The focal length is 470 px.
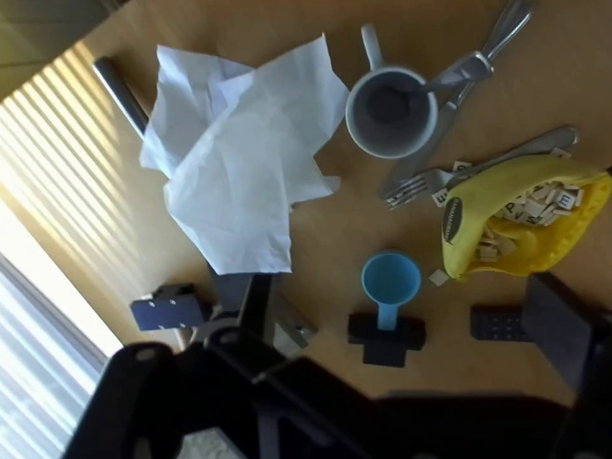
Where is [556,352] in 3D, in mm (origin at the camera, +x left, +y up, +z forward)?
(-75, -37, 138)

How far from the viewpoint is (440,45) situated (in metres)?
0.477

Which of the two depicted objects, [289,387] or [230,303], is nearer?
[289,387]

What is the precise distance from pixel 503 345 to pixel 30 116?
0.670 metres

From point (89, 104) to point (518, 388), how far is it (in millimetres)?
664

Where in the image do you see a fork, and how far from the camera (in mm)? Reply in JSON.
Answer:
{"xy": [515, 152], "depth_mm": 503}

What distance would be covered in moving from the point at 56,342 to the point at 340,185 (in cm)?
49.1

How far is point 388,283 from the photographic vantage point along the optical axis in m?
0.586

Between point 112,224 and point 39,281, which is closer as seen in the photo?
point 112,224

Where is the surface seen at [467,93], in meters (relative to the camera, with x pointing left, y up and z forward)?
(-0.170, 0.144, 0.491)

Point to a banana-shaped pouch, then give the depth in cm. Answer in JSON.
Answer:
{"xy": [473, 185], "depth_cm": 50.6}

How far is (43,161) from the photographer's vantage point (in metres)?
0.613

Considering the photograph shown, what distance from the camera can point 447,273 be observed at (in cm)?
57.8

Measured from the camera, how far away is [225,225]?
0.512m

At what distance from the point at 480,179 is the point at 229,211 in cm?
27.6

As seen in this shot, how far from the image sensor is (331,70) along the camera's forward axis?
49.0 cm

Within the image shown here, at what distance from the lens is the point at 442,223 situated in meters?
0.555

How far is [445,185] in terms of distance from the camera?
53.1 centimetres
